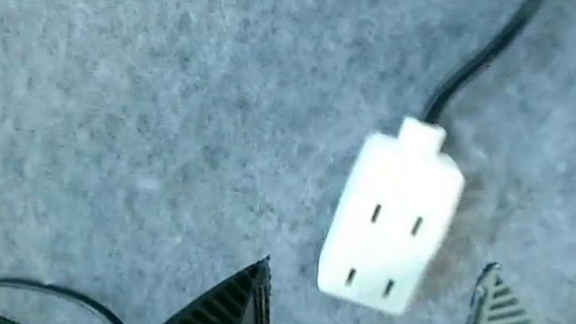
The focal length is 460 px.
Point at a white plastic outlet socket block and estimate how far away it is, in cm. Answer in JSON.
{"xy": [391, 221], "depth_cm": 12.7}
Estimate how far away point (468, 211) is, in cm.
14.3
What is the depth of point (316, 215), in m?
0.154
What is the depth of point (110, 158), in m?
0.161
